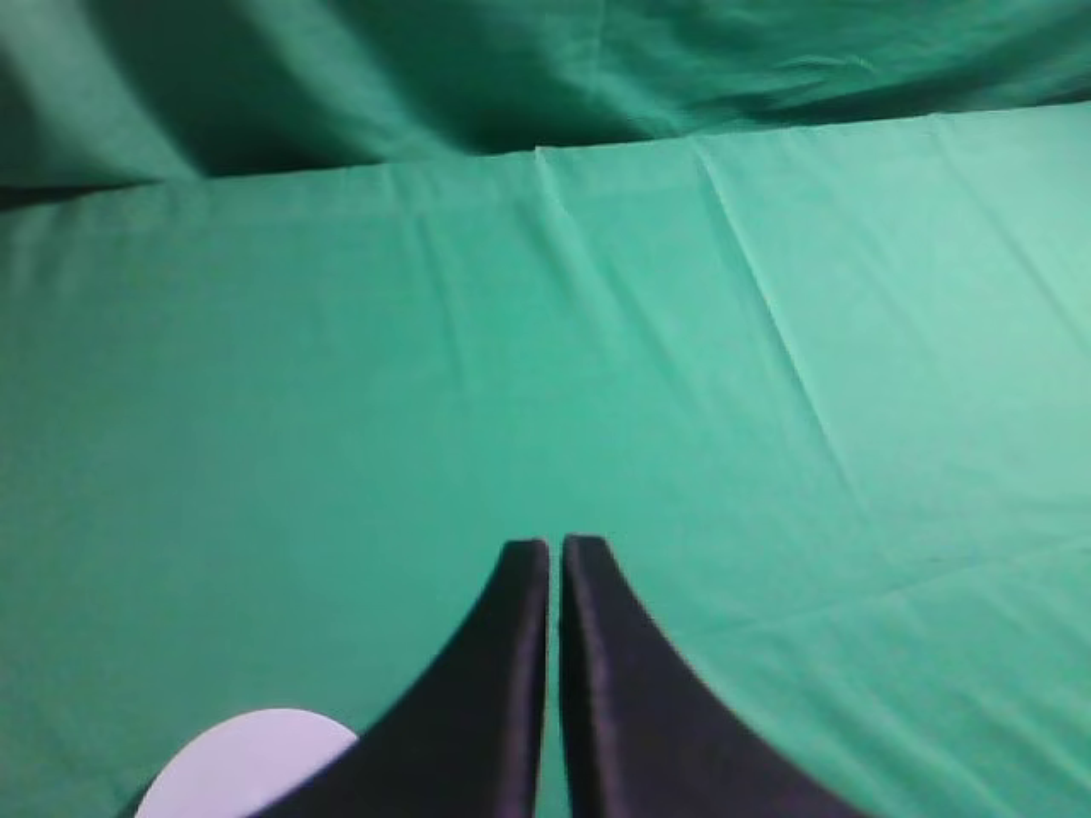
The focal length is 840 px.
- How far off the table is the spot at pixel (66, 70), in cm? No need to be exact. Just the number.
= 9
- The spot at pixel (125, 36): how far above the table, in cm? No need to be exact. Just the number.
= 9
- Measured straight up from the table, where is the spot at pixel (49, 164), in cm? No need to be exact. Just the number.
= 3
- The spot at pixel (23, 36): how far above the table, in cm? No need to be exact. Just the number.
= 12
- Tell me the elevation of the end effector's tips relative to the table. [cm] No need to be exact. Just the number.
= 34
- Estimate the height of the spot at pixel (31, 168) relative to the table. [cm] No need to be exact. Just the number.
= 3
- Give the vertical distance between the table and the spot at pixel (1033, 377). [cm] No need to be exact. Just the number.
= 0
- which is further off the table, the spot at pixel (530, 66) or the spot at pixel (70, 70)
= spot at pixel (70, 70)
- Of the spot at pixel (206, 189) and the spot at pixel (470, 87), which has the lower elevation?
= spot at pixel (206, 189)
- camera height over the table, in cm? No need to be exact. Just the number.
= 46
